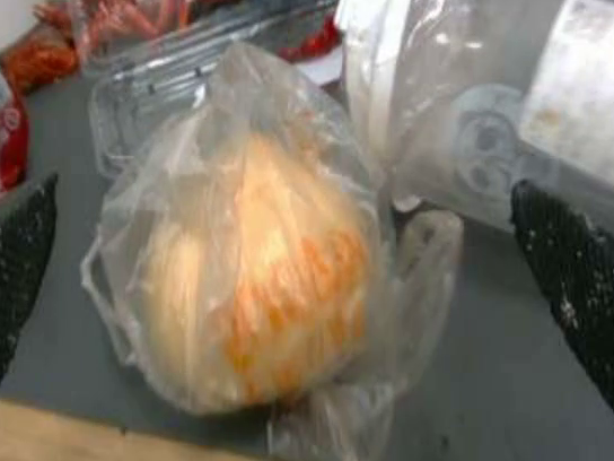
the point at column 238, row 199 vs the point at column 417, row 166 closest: the point at column 238, row 199
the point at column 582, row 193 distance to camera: 17.0 cm
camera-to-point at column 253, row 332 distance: 15.9 cm
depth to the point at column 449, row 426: 18.2 cm
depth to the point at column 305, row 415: 18.7 cm
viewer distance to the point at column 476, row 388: 19.0 cm
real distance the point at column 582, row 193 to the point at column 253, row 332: 10.0 cm
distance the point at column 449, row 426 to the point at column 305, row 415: 4.5 cm
